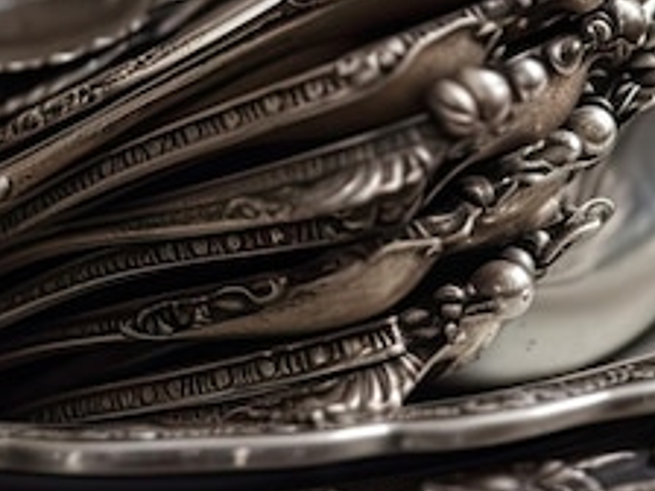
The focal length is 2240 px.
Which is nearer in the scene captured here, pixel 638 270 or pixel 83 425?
pixel 83 425

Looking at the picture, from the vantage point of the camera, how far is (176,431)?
31 cm

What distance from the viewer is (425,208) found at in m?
0.33

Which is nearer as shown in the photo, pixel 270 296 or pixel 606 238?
pixel 270 296

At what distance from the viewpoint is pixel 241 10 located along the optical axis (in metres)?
0.37

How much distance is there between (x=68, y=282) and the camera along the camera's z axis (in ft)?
1.14

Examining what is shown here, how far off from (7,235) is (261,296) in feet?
0.15

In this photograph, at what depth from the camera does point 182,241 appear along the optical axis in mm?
340

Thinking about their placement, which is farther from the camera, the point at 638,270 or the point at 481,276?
the point at 638,270

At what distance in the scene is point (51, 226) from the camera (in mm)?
350

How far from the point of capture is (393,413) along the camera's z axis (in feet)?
1.03

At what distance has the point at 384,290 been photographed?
1.08 feet

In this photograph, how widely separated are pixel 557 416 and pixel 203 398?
0.19 ft

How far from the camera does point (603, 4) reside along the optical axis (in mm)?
338

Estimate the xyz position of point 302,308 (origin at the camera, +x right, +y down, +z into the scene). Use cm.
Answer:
(0, 1, 33)

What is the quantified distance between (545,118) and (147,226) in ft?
0.20

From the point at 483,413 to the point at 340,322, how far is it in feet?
0.12

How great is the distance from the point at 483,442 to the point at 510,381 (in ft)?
0.16

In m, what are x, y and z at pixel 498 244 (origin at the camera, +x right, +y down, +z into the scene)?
(0.03, 0.00, 0.34)

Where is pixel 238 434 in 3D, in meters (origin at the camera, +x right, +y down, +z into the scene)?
(-0.01, 0.03, 0.31)

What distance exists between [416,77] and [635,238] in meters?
0.09
